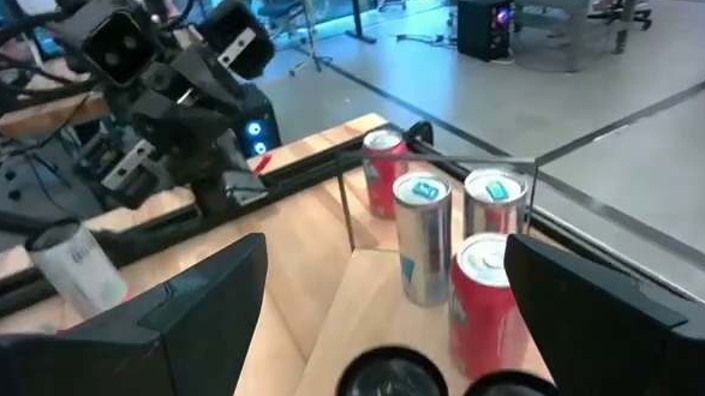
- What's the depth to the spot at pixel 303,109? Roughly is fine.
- 3102 millimetres
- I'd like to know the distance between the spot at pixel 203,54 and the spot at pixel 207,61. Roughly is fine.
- 6 millimetres
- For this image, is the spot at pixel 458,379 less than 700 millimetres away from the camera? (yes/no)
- yes
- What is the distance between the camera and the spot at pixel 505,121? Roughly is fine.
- 2437 millimetres
